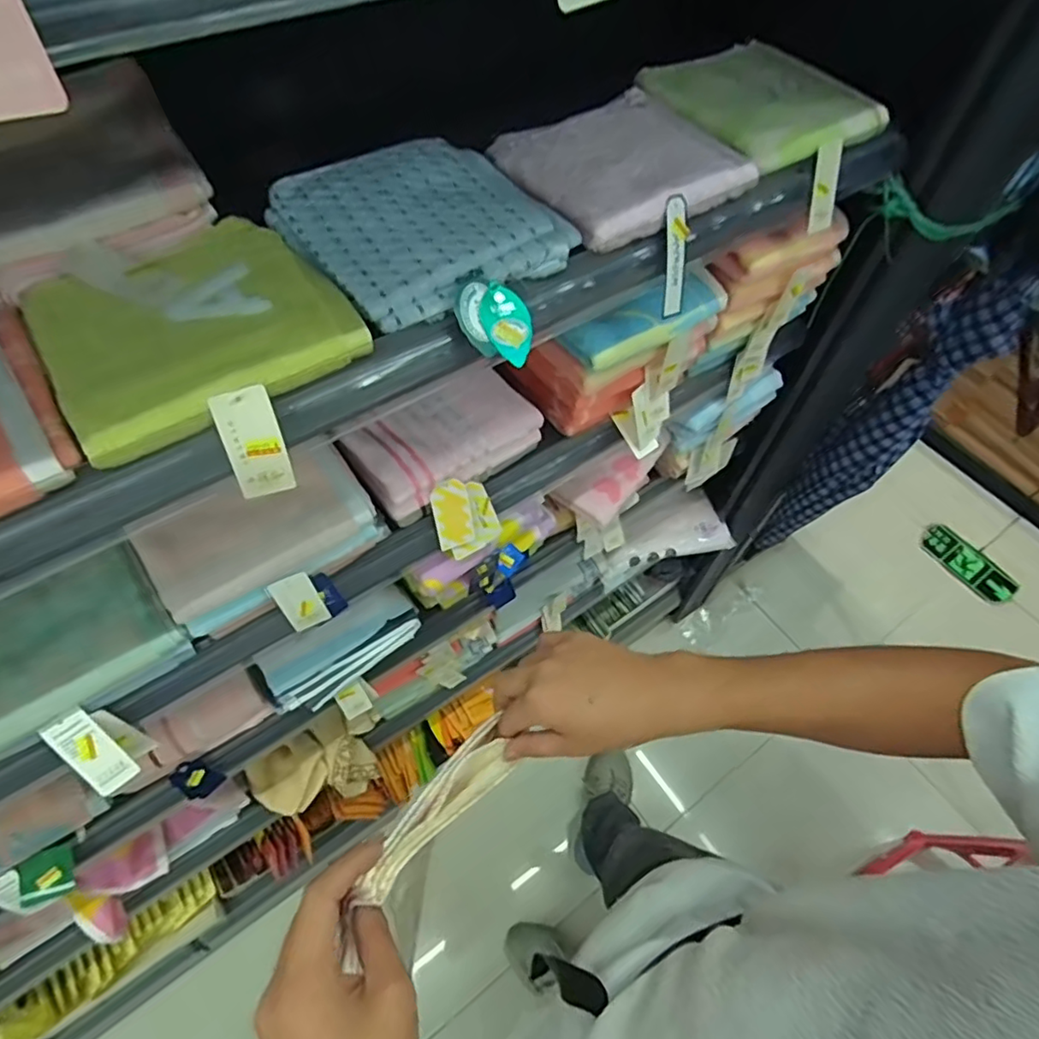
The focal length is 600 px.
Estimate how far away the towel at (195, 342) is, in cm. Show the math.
Endpoints: (57, 404), (331, 282)
Real span: about 20.5 cm
Apparent span = sqrt((331 - 57)^2 + (404 - 282)^2) = 300 px
Depth = focal length * real span / apparent span = 600 * 20.5 / 300 = 41.0 cm
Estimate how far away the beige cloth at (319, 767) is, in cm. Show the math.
Endpoints: (262, 806), (361, 739)
Real span: about 20.2 cm
Apparent span = sqrt((361 - 262)^2 + (806 - 739)^2) = 120 px
Depth = focal length * real span / apparent span = 600 * 20.2 / 120 = 101.0 cm
